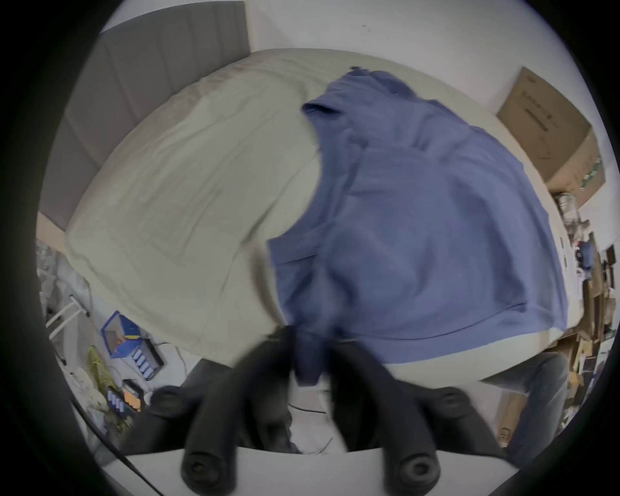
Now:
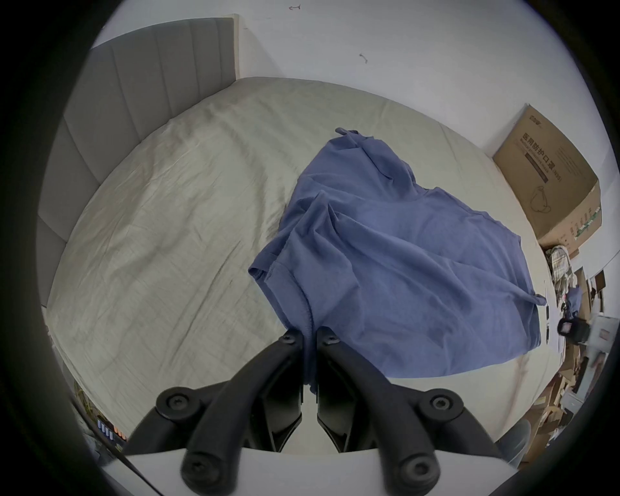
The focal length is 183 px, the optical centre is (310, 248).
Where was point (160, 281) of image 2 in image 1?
[217, 135]
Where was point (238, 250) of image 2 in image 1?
[288, 112]
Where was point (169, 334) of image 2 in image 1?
[223, 158]
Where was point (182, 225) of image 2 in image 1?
[236, 109]
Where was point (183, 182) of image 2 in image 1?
[231, 95]
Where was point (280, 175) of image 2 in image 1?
[311, 86]
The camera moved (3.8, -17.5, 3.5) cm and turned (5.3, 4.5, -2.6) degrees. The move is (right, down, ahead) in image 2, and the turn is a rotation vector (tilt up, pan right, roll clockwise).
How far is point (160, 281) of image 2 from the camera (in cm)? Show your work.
Same point in image 1: (217, 135)
Lens distortion: too large to triangulate
Estimated depth ≈ 15.9 cm
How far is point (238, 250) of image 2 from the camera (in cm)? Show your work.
Same point in image 1: (288, 112)
Lens distortion: too large to triangulate
Estimated depth ≈ 19.0 cm
